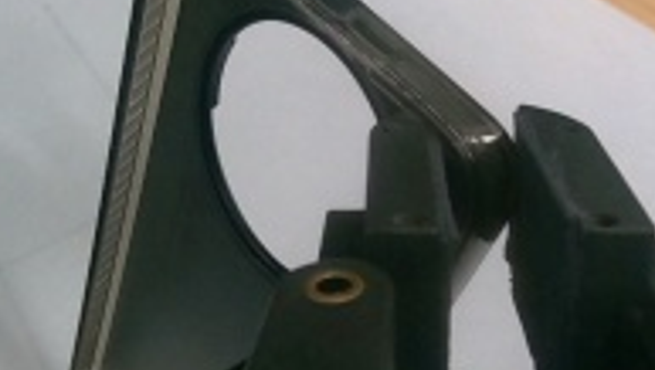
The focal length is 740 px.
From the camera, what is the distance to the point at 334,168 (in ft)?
1.317

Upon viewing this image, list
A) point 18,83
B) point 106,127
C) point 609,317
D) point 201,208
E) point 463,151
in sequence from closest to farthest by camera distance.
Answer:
point 609,317
point 463,151
point 201,208
point 106,127
point 18,83

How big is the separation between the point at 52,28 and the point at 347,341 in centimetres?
48.8

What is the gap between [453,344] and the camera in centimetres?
32.7

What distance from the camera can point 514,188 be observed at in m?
0.098

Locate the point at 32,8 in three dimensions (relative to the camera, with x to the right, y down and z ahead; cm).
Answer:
(-20.0, -12.1, 51.8)

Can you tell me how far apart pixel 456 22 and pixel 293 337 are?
43.4cm

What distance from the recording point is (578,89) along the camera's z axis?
42.2cm

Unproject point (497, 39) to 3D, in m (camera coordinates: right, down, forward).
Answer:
(0.108, -0.093, 0.457)

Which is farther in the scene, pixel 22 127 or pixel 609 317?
pixel 22 127

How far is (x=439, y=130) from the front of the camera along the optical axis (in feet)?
0.321

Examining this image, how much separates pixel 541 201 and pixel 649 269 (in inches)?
0.65

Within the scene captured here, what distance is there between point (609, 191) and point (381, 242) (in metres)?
0.026

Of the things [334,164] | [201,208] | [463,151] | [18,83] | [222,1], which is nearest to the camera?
[463,151]

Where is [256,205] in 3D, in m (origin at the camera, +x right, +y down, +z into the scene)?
(-0.036, 0.010, 0.389)

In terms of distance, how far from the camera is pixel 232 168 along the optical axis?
0.408m

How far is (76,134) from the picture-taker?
43.5 centimetres

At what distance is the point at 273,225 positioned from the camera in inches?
14.95

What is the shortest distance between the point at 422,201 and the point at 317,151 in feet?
1.081

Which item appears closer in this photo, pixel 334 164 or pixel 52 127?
pixel 334 164

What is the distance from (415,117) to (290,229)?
0.921ft

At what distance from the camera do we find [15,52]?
48.7 centimetres

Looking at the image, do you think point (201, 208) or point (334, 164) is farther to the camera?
point (334, 164)
